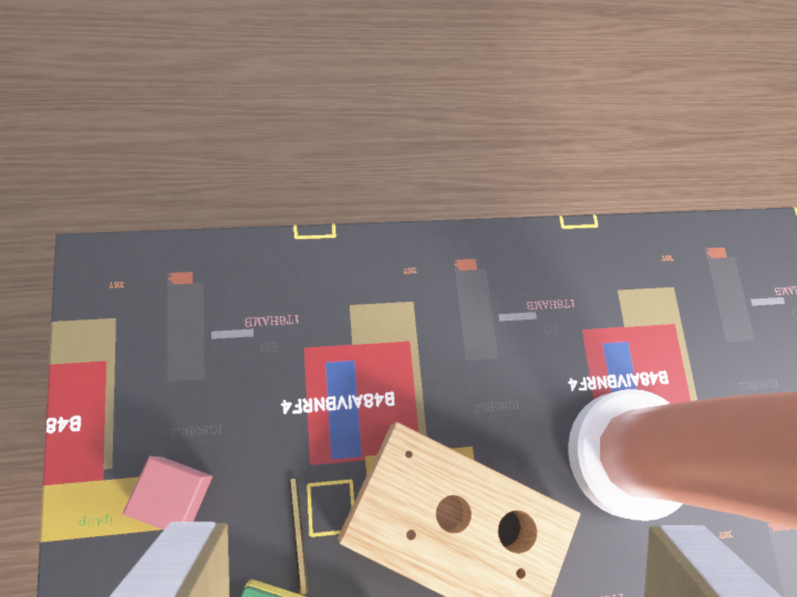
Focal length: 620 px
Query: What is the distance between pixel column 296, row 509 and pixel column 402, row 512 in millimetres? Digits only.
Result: 73
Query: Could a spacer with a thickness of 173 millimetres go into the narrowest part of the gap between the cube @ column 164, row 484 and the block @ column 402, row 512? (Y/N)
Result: N
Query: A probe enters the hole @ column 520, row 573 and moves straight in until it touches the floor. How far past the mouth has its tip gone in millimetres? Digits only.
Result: 12
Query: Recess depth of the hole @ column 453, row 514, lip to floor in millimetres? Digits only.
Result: 24
